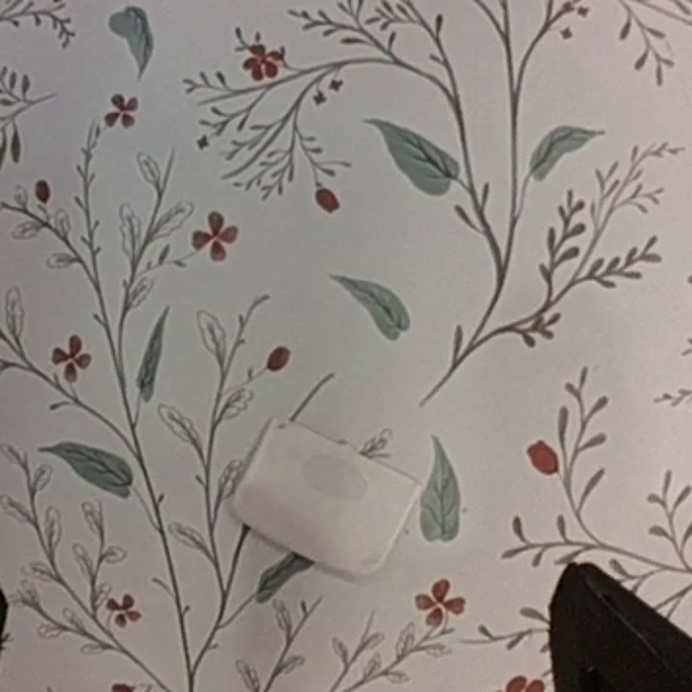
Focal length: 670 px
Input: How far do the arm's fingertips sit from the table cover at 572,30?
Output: 0.185 meters
